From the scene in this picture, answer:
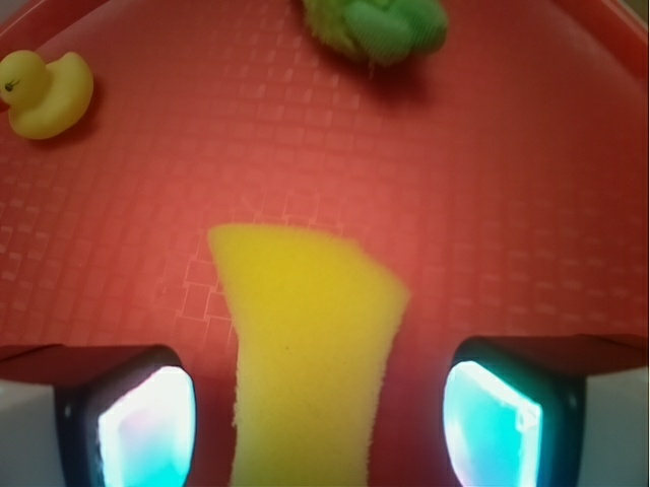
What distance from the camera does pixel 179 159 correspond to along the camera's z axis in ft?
0.358

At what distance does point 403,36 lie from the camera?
0.284 feet

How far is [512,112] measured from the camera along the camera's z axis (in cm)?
11.1

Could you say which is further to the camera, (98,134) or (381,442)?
(98,134)

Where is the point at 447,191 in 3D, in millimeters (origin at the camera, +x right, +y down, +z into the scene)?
(43, -18, 103)

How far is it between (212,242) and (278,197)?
2.4 centimetres

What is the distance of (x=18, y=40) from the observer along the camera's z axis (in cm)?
12.6

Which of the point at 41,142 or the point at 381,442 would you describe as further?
the point at 41,142

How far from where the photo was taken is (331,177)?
106 mm

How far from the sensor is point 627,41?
113 mm

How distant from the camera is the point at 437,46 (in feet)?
0.294

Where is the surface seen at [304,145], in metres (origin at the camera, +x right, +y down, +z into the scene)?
(-0.002, -0.034, 0.109)

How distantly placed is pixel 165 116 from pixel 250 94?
3.1cm

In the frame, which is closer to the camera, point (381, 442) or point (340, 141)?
point (381, 442)

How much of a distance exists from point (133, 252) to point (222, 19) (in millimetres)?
97

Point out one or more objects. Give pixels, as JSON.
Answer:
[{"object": "yellow sponge", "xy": [305, 355]}]

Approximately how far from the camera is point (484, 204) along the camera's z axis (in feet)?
0.334

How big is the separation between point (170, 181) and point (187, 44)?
0.059 meters
